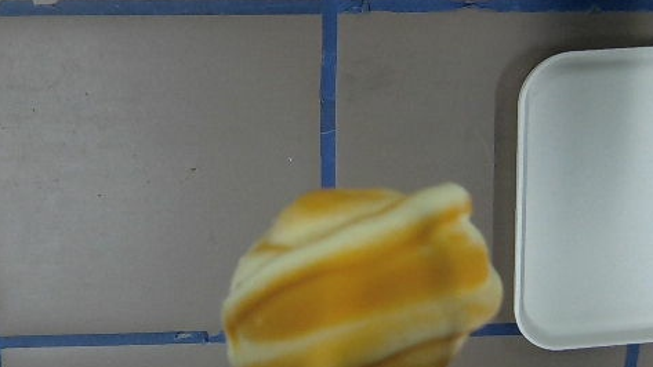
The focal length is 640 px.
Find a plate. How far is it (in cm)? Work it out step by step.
Pixel: (632, 211)
Opposite edges: (631, 48), (631, 342)
Apparent span = 342 − 48 = 294 px
Physical span ≈ 22.2 cm
Depth = focal length × physical span / apparent span = 640 × 22.2 / 294 = 48.3 cm
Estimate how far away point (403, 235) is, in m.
0.127
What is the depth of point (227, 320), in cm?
11.8
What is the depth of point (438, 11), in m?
0.422
